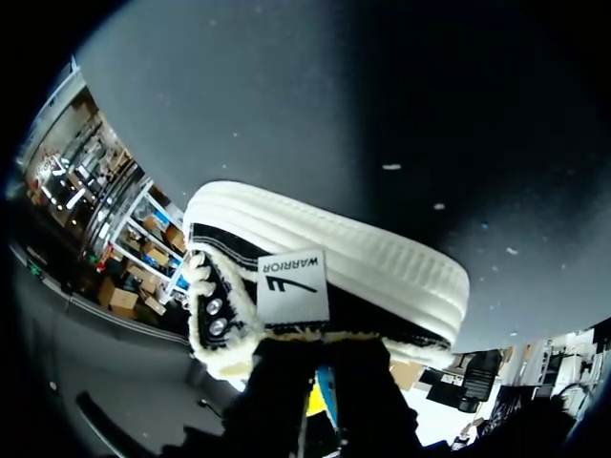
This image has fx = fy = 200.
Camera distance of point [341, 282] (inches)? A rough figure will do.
4 in.

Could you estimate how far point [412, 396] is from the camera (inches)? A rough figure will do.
81 in.

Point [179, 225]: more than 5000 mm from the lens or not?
No.

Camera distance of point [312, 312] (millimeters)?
91 mm.

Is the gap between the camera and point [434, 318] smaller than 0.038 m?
No.

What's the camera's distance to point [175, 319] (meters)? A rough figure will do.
3.36 m.

